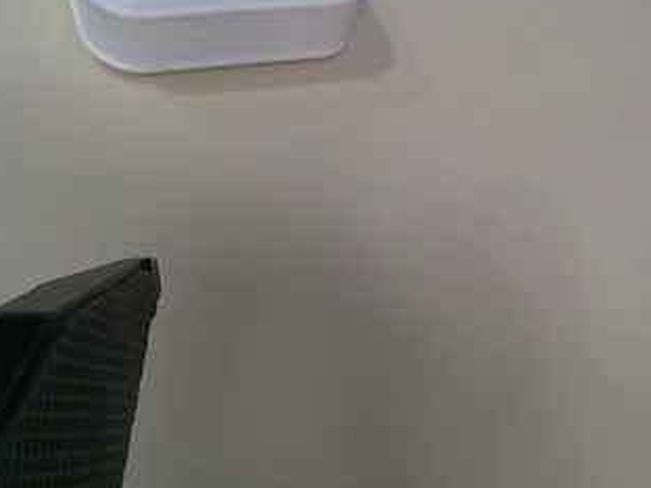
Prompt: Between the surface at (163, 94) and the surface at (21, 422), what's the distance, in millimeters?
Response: 153 mm

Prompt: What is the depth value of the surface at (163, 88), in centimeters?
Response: 21.0 cm

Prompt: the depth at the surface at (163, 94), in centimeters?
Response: 21.0 cm

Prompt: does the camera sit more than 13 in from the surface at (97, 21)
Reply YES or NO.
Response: NO

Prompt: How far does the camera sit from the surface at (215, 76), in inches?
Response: 8.6 in

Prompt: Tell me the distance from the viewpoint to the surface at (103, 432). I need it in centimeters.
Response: 8.5 cm

